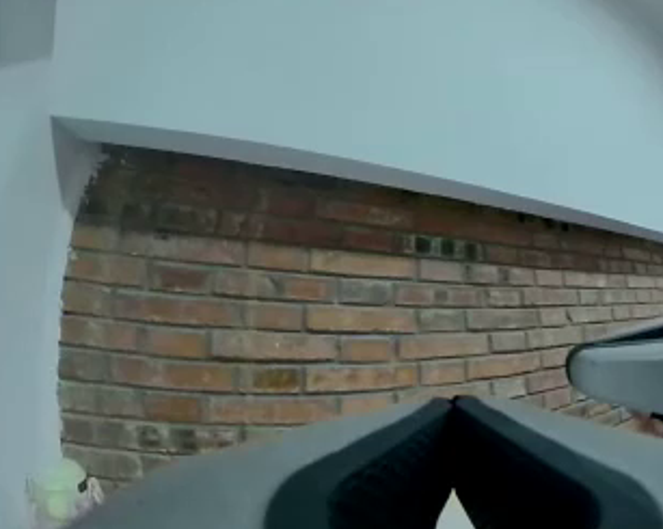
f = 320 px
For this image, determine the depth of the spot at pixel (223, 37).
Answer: 22.6 inches
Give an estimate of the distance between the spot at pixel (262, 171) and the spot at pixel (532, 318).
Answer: 30.2 inches
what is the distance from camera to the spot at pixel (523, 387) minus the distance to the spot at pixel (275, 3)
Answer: 4.3 inches
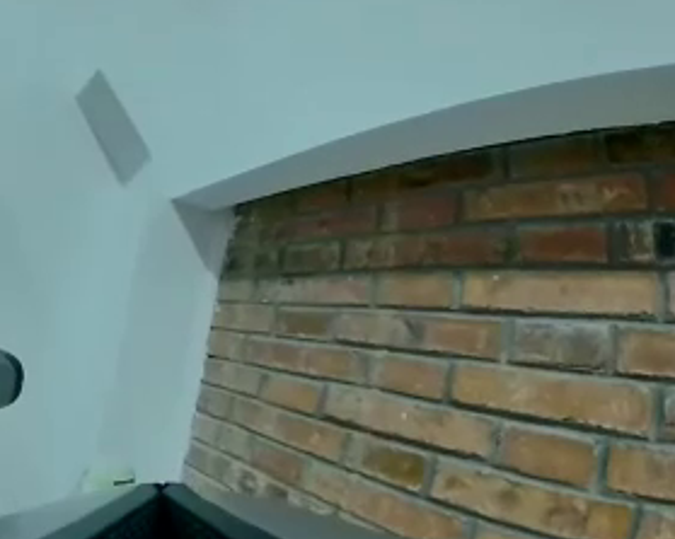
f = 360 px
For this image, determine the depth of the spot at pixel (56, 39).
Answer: 24.2 inches
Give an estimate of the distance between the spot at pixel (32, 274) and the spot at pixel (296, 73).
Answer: 24.1 inches
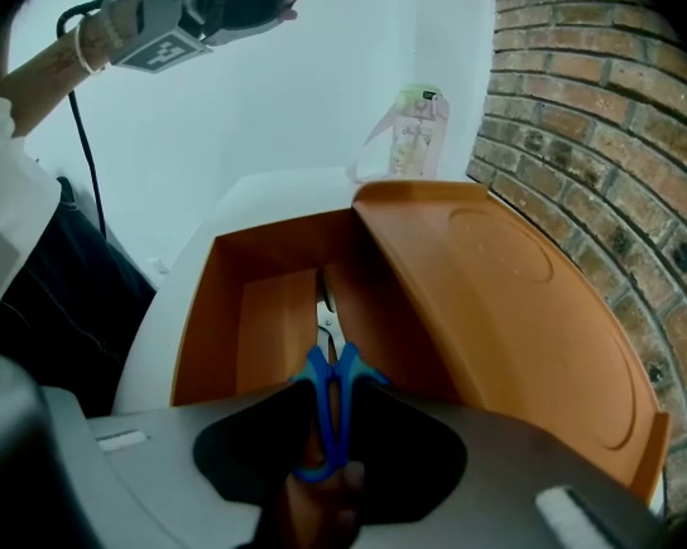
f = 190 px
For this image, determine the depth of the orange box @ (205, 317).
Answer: 3.7 inches
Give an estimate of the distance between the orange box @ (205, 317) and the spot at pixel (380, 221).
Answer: 4.9 inches
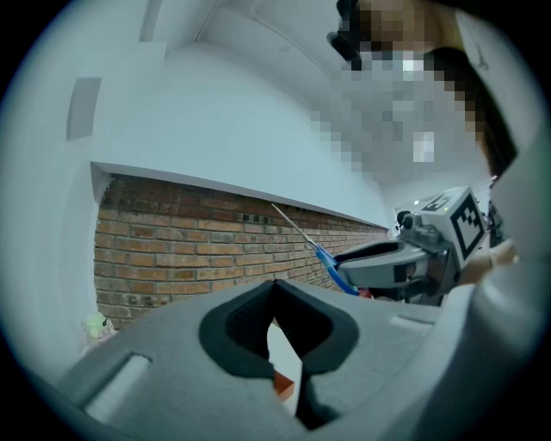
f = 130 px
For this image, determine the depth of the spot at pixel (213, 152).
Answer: 20.6 inches
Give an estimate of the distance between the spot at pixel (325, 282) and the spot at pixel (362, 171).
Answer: 97.0 inches
